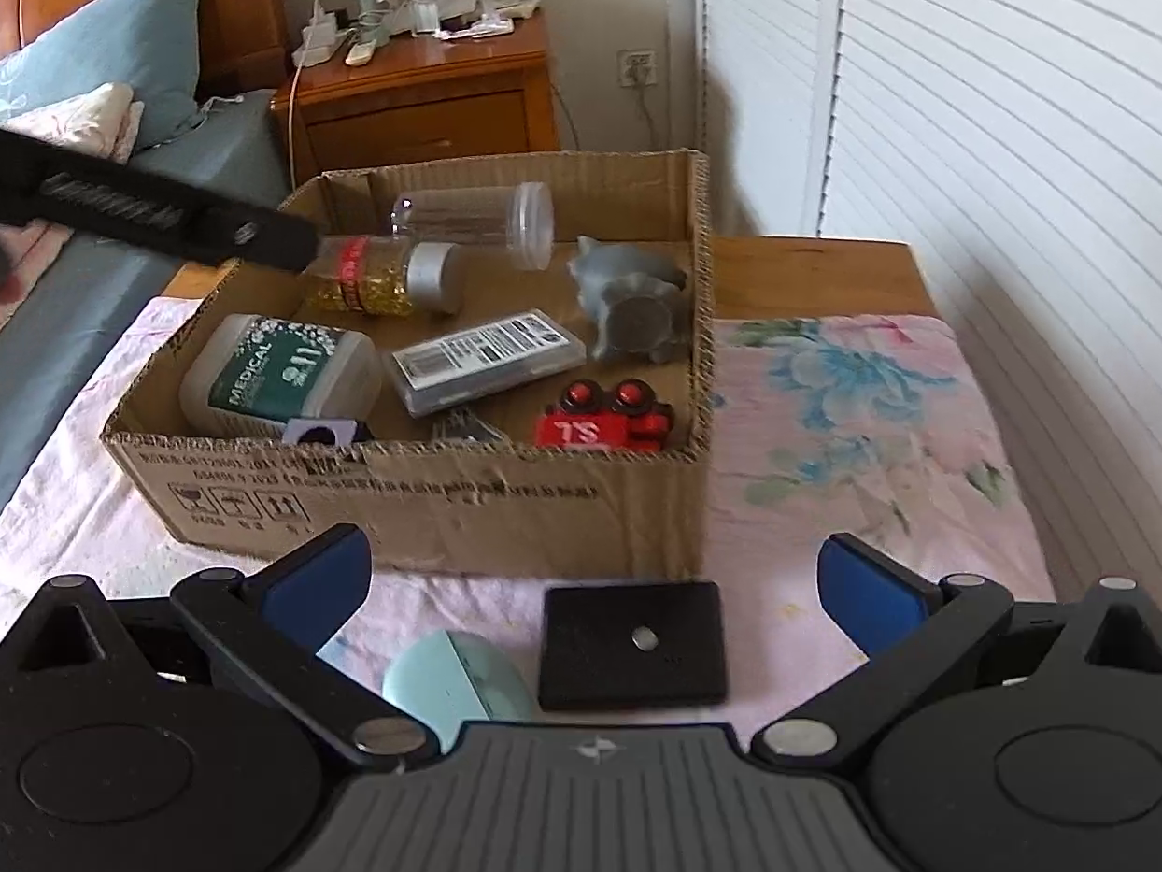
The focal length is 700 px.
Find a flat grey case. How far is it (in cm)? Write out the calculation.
Location: (486, 362)
Opposite edges: (396, 387), (572, 333)
Size in the image = sqrt((572 - 396)^2 + (387 - 333)^2) = 184 px
Physical size ≈ 8.8 cm
Depth = focal length * physical size / size in the image = 700 * 8.8 / 184 = 33.5 cm
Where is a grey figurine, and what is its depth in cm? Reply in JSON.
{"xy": [635, 304], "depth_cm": 30.9}
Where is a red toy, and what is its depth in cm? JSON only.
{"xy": [607, 421], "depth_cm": 27.4}
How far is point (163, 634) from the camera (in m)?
0.074
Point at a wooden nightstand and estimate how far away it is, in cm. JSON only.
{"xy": [425, 107], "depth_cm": 104.9}
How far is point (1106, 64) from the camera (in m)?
0.287
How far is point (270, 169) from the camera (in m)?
1.036
